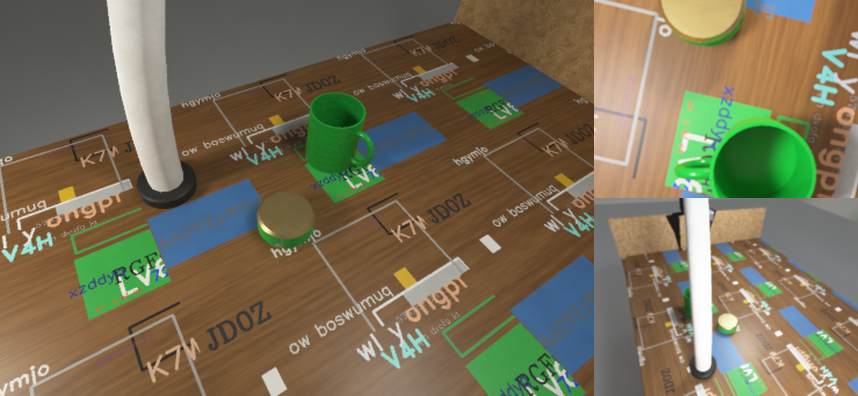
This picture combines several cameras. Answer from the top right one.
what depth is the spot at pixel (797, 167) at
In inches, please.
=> Relative to the camera, the spot at pixel (797, 167) sits at a depth of 15.4in.
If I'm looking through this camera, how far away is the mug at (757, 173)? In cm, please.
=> Along the camera's viewing axis, the mug at (757, 173) is 40.5cm out.
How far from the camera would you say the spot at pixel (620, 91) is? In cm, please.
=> The distance from the camera to the spot at pixel (620, 91) is 41.8cm.
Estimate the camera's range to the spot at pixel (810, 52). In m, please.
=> The spot at pixel (810, 52) has a depth from the camera of 0.408m.
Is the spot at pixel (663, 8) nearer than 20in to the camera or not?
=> Yes.
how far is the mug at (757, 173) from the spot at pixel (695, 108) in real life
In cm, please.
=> The mug at (757, 173) lies at a distance from the spot at pixel (695, 108) of about 9.6cm.
